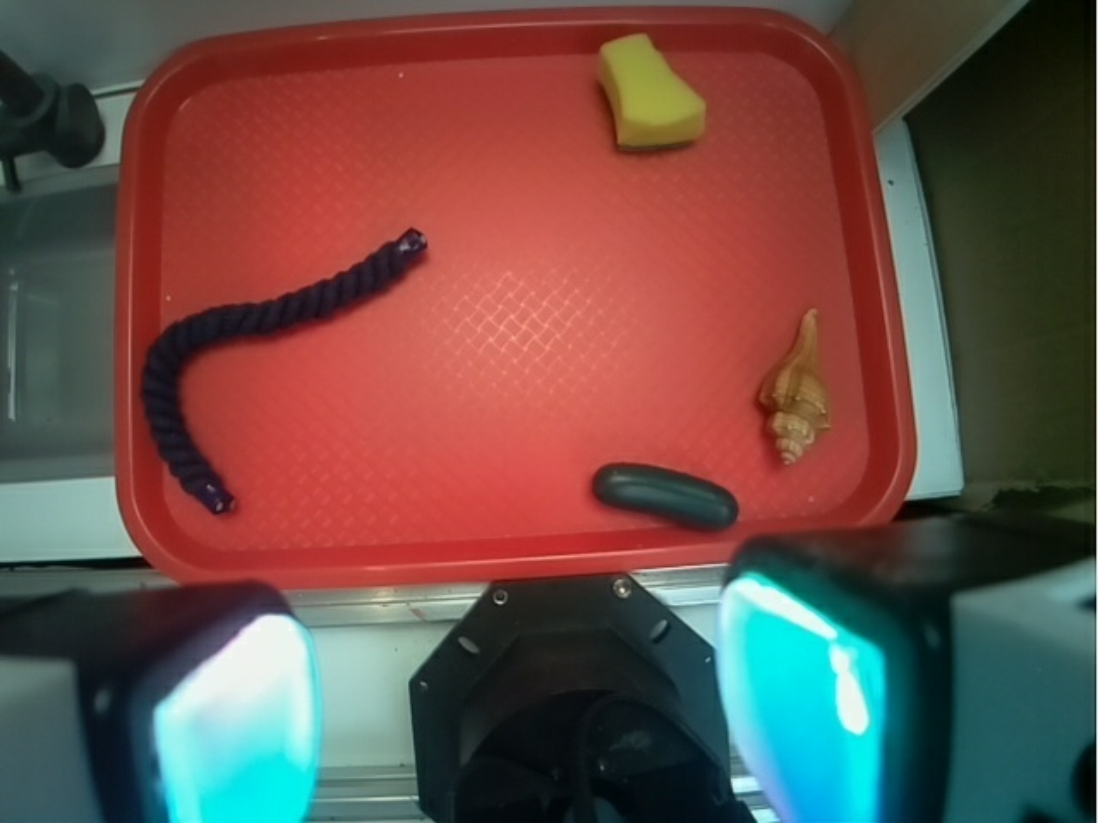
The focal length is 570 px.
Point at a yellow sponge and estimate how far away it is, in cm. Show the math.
Position in the image: (651, 95)
Endpoints: (609, 103), (685, 82)
Apparent span = √((685 - 609)² + (103 - 82)²) = 79 px
Physical span ≈ 4.1 cm
Depth = focal length · physical span / apparent span = 570 · 4.1 / 79 = 29.6 cm
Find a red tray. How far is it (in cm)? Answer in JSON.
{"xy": [517, 540], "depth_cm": 27.7}
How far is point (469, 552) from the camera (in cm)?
27.1
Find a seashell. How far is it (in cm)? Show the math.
Position in the image: (793, 391)
Endpoints: (759, 391), (824, 383)
Apparent span = √((824 - 759)² + (391 - 383)²) = 65 px
Physical span ≈ 3.2 cm
Depth = focal length · physical span / apparent span = 570 · 3.2 / 65 = 28.1 cm
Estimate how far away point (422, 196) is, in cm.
29.3
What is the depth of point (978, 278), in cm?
28.3
